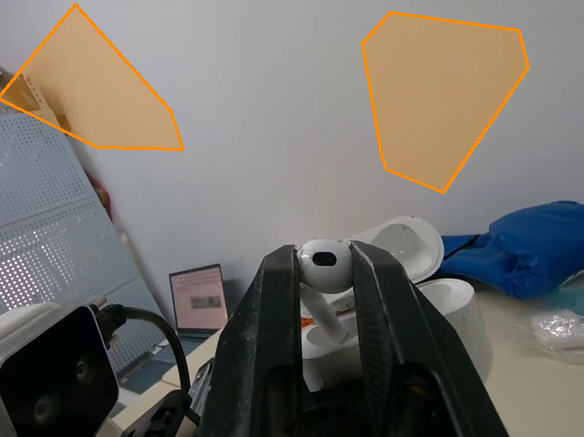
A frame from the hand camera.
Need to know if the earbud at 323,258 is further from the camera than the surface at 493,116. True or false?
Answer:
False.
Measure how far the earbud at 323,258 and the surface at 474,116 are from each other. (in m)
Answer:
0.554 meters.
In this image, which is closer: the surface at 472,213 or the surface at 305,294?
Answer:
The surface at 305,294.
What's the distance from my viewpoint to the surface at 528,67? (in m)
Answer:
0.488 meters.
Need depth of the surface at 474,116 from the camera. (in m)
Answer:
0.548 meters.
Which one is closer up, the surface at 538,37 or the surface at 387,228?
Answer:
The surface at 387,228.
